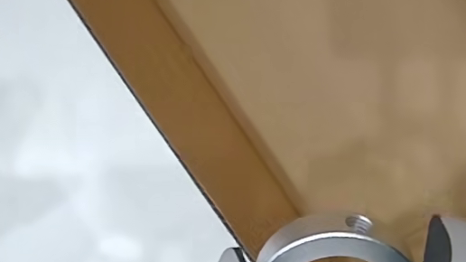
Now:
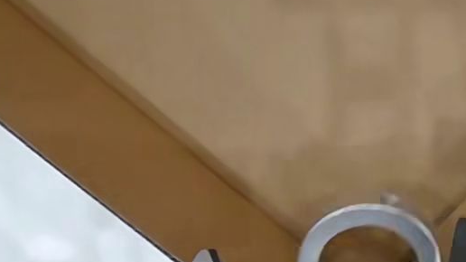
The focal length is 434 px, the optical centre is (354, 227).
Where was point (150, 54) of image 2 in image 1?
[255, 102]
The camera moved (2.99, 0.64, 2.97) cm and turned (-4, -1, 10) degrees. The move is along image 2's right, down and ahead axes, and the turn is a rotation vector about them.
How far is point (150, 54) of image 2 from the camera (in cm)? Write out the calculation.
Same point in image 1: (255, 102)
Lens distortion: too large to triangulate
Depth by eye ≈ 18.1 cm
